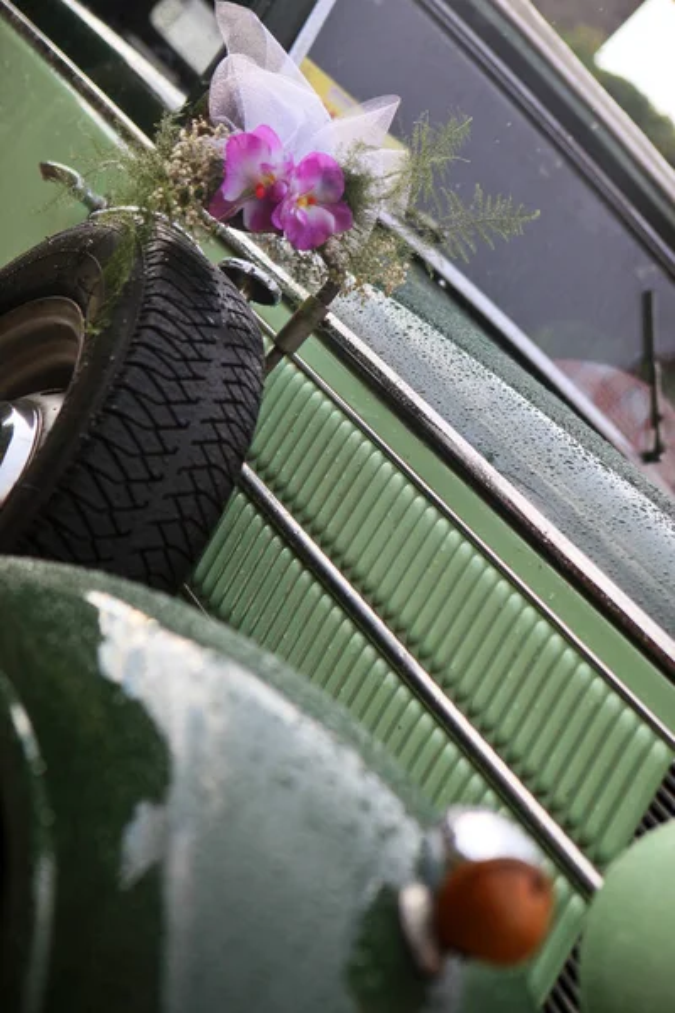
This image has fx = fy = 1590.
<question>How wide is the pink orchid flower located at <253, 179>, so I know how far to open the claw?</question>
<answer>0.06 m</answer>
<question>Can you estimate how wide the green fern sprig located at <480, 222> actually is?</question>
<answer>0.06 m</answer>
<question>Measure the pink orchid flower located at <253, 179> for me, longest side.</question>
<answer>0.09 m</answer>
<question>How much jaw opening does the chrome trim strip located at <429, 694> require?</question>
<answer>0.02 m</answer>
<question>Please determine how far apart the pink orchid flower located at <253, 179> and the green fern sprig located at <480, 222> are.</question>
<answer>0.22 m</answer>
